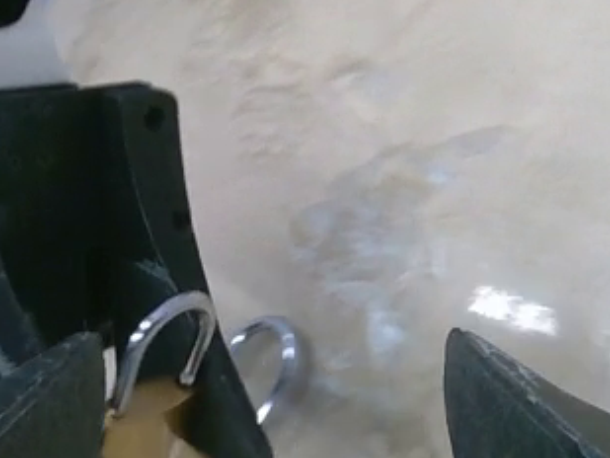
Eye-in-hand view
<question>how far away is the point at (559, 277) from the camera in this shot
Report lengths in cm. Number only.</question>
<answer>27.8</answer>
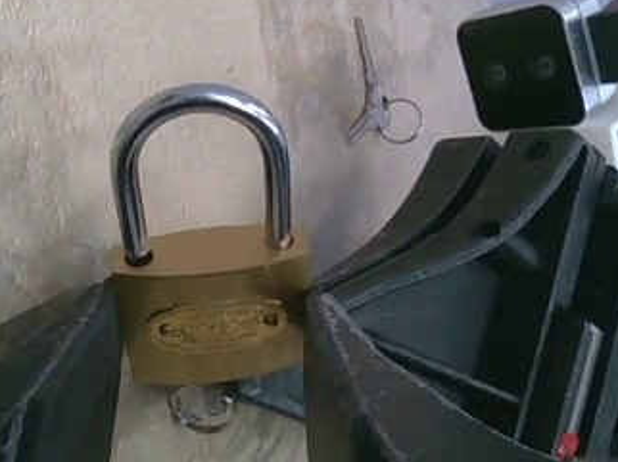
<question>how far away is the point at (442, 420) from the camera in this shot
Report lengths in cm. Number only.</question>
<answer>8.9</answer>
